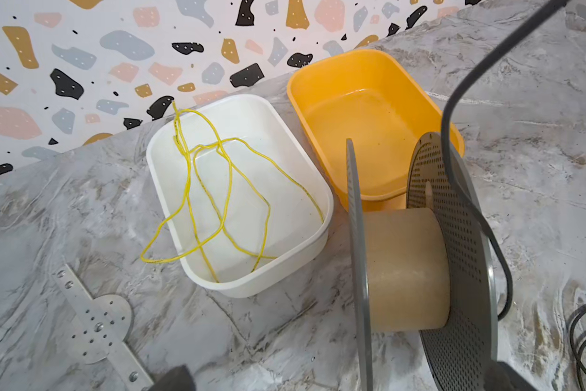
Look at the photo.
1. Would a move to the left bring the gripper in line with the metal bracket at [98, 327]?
Yes
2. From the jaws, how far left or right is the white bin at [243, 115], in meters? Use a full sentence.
The lateral offset of the white bin at [243, 115] from the gripper fingertips is 0.128 meters to the left.
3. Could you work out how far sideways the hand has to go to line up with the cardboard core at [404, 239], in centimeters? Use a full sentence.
With respect to the gripper tips, the lateral displacement of the cardboard core at [404, 239] is 4.7 centimeters to the right.
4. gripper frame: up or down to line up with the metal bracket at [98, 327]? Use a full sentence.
In gripper coordinates, the vertical direction toward the metal bracket at [98, 327] is down.
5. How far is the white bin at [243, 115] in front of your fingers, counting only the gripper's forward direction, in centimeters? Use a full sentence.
The forward distance from the fingertips along the tool axis to the white bin at [243, 115] is 38.8 centimeters.
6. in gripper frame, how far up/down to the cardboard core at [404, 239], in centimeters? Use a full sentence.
The up/down offset of the cardboard core at [404, 239] from the tool axis, in the gripper frame, is 3.2 centimeters down.
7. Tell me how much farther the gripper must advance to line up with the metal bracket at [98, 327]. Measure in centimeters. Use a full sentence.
The metal bracket at [98, 327] lies ahead of the gripper tips, along the gripper axis, by 19.2 centimeters.
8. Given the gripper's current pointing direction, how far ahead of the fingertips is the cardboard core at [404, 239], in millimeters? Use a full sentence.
Moving straight along its axis, the tool tip reaches the level of the cardboard core at [404, 239] after 126 millimeters.
